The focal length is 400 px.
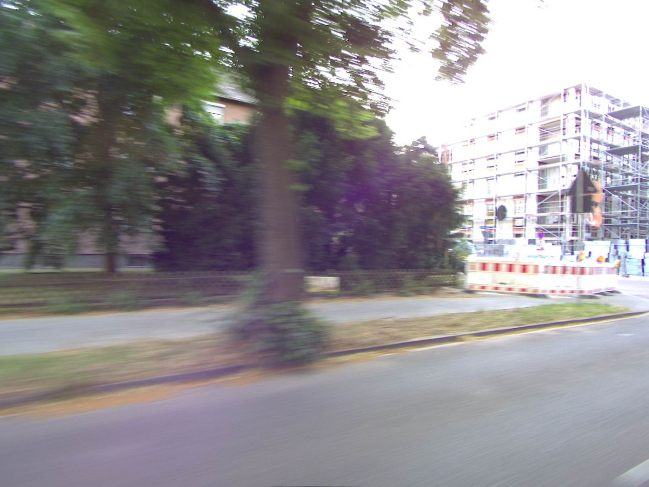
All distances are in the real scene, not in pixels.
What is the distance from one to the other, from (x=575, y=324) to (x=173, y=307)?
26.8 ft

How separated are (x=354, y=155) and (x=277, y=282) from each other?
7.86 m

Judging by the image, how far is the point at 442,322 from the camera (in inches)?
299

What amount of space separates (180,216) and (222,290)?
3.40 meters

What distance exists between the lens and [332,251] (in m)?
12.6

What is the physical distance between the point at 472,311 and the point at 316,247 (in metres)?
4.89

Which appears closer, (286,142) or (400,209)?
(286,142)

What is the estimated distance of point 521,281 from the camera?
1556 centimetres

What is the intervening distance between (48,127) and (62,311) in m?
4.85

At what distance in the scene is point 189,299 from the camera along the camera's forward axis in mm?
8716

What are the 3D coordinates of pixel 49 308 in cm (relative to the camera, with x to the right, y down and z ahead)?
(-516, 116, 735)

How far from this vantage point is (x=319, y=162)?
13.7 metres

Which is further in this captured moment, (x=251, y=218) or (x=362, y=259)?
(x=362, y=259)

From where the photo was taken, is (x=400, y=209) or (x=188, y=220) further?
(x=400, y=209)

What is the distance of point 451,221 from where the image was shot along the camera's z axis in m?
14.3

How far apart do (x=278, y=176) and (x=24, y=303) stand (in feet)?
18.6

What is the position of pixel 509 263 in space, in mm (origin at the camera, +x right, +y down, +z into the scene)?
(5936, 610, 12979)

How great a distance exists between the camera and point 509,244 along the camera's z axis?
32146 millimetres

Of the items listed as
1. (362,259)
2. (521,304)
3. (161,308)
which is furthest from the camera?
(362,259)

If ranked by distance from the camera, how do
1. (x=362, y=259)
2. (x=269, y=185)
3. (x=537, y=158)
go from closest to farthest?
(x=269, y=185) < (x=362, y=259) < (x=537, y=158)

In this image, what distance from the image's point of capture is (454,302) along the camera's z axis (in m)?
10.0

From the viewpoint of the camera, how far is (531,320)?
814 centimetres

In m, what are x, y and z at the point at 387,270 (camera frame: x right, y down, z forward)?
(1.87, 0.76, 11.90)
